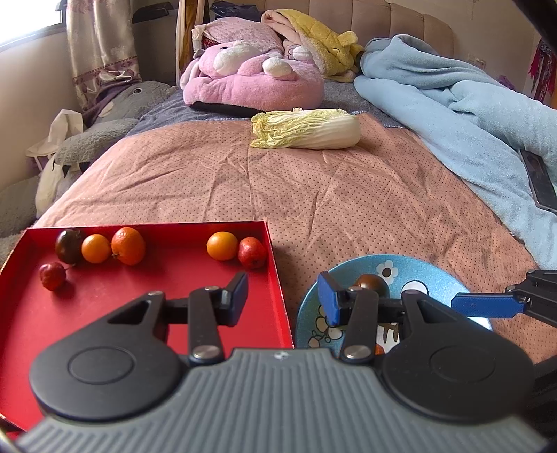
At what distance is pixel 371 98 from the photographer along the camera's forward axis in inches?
29.96

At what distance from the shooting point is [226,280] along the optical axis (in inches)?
9.77

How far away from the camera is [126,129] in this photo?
0.772 m

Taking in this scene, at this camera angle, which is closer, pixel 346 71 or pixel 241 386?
pixel 241 386

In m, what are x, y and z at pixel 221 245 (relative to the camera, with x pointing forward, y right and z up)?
(0.256, -0.061, -0.031)

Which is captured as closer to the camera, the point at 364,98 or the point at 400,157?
the point at 400,157

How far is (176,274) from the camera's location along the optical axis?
24.6 centimetres

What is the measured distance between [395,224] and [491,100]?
420 mm

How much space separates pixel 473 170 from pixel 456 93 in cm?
34.4

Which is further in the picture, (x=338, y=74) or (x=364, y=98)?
(x=338, y=74)

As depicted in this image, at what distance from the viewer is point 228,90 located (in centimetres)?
53.9

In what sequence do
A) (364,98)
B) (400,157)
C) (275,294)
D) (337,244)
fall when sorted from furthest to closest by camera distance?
(364,98), (400,157), (337,244), (275,294)

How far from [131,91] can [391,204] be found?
1.290 metres

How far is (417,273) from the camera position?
25.7 centimetres

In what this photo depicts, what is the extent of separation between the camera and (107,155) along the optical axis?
0.452 meters

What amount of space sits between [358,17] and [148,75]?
1.569m

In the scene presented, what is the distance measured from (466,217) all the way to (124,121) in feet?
3.603

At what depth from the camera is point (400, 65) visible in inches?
26.61

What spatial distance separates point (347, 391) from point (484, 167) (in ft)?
1.652

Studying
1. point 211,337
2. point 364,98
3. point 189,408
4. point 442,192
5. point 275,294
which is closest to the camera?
point 189,408

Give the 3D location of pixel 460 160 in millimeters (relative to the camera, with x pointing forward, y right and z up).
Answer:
(410, 346, 106)

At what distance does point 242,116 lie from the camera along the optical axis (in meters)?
0.554

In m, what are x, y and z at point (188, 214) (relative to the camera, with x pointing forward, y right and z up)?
(0.322, -0.123, 0.000)
